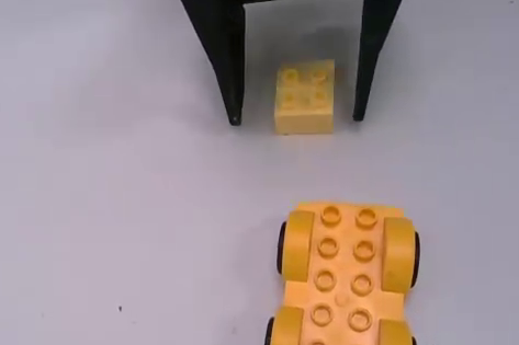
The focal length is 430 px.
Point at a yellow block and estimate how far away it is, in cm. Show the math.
Pixel: (304, 111)
Edge pixels: (304, 64), (304, 133)
Size in pixels = 133 − 64 = 69 px
True size ≈ 4.0 cm
Distance from the camera = focal length × true size ÷ size in pixels = 430 × 4.0 ÷ 69 = 24.9 cm
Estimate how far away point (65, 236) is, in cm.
26.2
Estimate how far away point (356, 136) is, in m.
0.238
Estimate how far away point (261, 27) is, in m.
0.286
